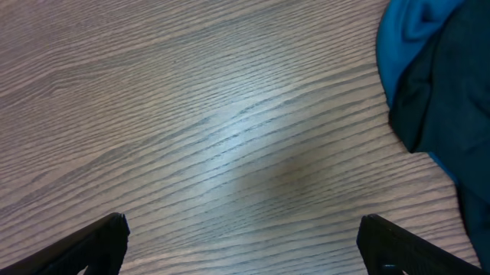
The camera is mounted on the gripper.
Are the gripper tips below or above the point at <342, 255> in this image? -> above
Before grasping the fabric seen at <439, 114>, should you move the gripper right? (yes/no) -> yes
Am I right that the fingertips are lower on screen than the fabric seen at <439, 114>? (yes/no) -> yes
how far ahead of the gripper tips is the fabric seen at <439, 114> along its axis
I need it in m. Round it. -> approx. 0.13 metres
